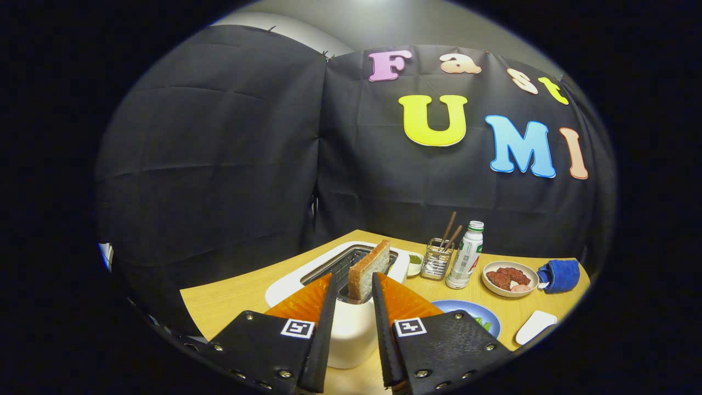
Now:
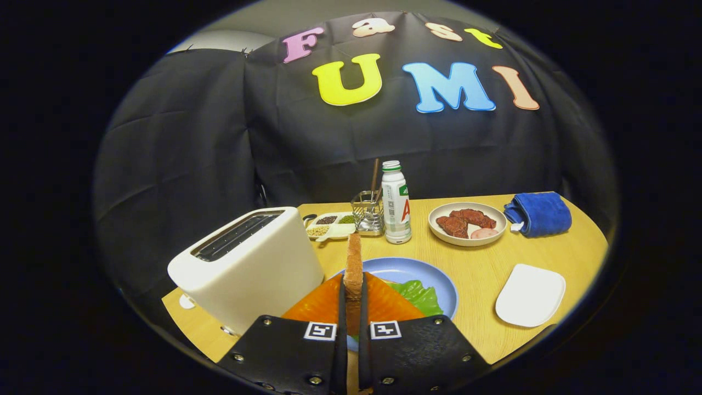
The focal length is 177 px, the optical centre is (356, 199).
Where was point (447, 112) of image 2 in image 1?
[515, 174]
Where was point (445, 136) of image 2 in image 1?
[506, 196]
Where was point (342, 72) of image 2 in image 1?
[429, 109]
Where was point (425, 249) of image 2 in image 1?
[476, 296]
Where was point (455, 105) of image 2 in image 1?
[523, 168]
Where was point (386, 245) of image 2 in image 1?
[445, 288]
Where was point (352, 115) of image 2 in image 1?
[431, 157]
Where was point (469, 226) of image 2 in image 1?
[511, 282]
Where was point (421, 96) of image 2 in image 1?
[497, 153]
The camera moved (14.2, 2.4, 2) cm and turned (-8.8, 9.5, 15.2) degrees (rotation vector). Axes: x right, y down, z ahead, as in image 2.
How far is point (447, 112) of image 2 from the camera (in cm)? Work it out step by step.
In image 1: (515, 174)
Lens distortion: too large to triangulate
Depth ~ 53.0 cm
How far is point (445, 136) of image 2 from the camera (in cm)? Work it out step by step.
In image 1: (506, 196)
Lens distortion: too large to triangulate
Depth ~ 56.7 cm
